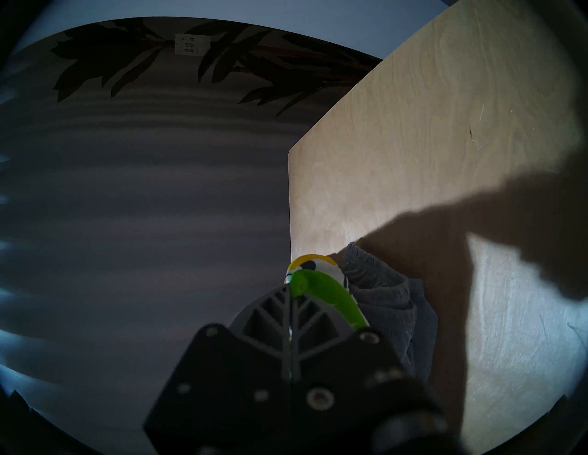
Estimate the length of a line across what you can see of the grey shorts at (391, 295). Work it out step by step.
Physical size: about 12.5 cm
Opposite edges: (361, 248), (432, 360)
Apparent size = sqrt((432 - 361)^2 + (360 - 248)^2) = 133 px
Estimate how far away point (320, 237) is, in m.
0.383
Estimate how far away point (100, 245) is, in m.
0.789
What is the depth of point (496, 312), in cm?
13.1
